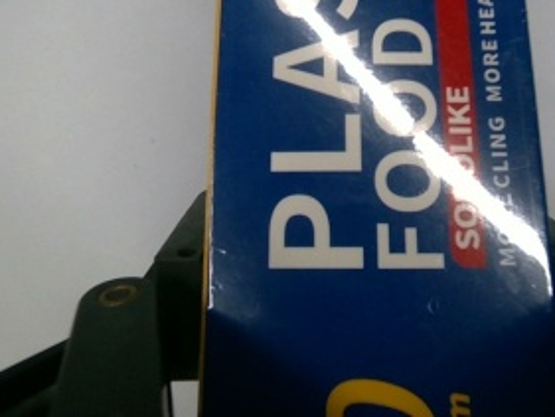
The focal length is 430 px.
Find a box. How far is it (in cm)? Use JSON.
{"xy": [374, 141], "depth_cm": 7.3}
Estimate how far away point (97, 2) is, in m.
0.195
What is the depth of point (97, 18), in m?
0.194
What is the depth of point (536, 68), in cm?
20.1
